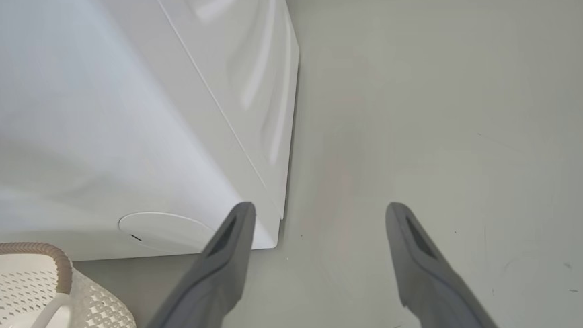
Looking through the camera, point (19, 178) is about 29.5 cm away.
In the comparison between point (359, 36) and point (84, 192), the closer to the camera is point (84, 192).
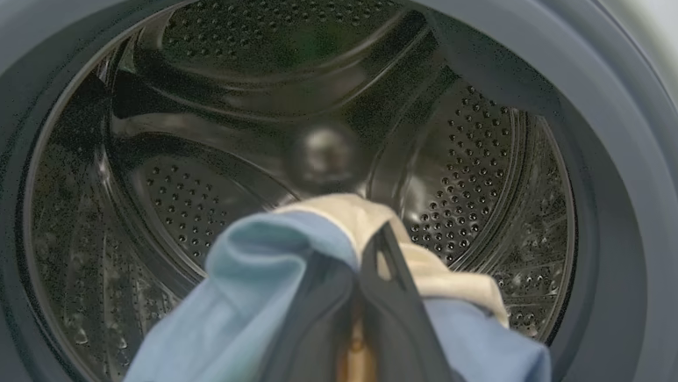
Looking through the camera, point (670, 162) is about 13.9 cm away.
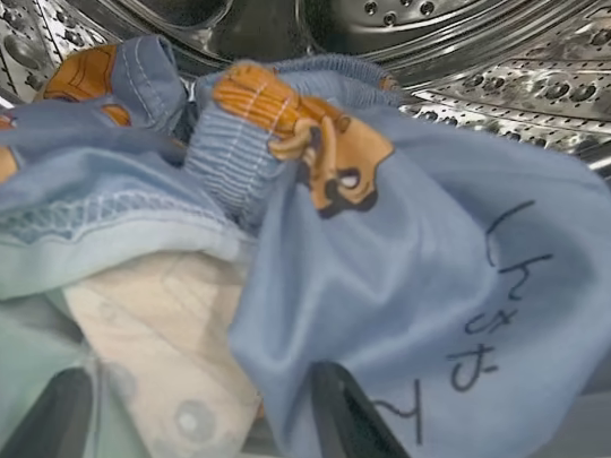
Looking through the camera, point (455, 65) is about 43.0 cm away.
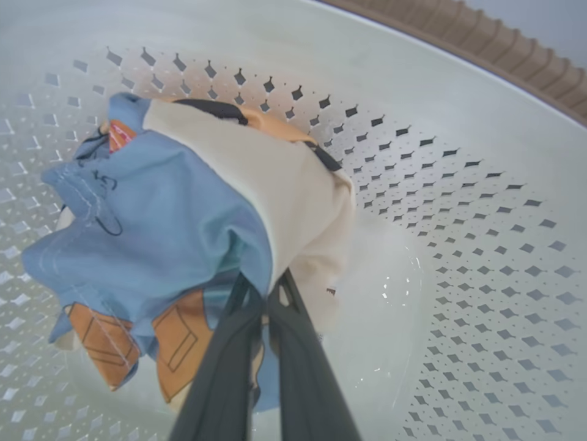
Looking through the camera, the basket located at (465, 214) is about 18.0 cm away.
